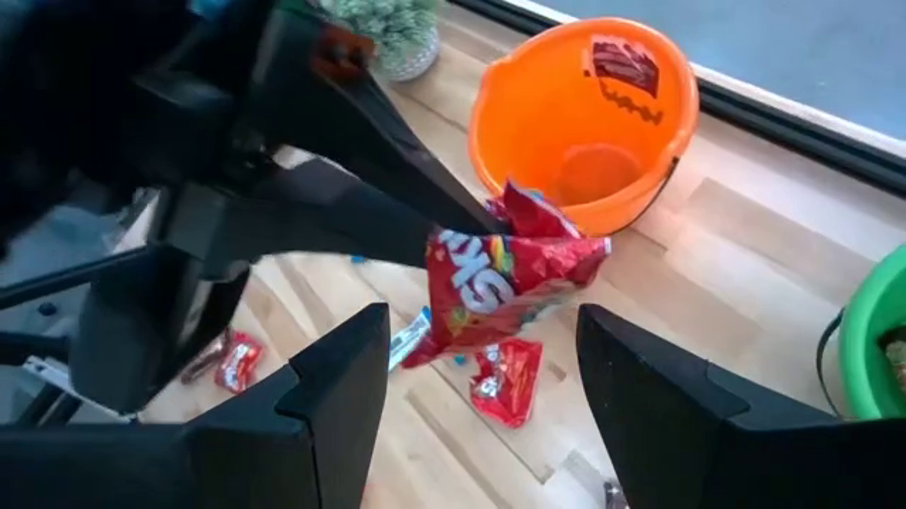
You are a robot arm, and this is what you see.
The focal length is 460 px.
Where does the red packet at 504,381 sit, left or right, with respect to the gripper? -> For the red packet at 504,381, it's right.
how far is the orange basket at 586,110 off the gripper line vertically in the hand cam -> Move 2.8 centimetres up.
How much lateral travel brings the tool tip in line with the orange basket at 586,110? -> 11.7 centimetres right.
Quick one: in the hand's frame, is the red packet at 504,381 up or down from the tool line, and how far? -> I'd say 20.4 centimetres down.
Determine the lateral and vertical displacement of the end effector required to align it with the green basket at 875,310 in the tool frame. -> The gripper should go 21.2 centimetres right and 5.7 centimetres down.
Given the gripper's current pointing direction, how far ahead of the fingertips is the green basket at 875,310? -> 11.8 centimetres ahead.
